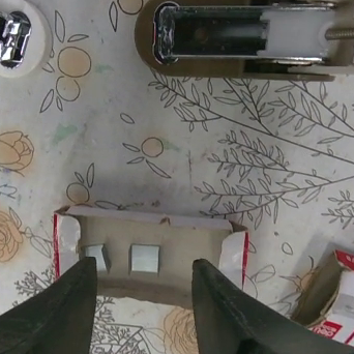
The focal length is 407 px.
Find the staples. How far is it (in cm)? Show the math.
Position in the image: (144, 259)
Endpoints: (129, 258), (158, 258)
Apparent span = 158 - 129 = 29 px
Physical span: about 1.2 cm
Depth = focal length * physical span / apparent span = 407 * 1.2 / 29 = 16.8 cm
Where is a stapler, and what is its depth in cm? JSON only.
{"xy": [246, 30], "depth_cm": 12.5}
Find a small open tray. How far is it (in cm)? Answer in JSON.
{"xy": [152, 218], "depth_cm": 16.2}
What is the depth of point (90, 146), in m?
0.161
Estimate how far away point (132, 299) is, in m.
0.183
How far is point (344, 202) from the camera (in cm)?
15.8
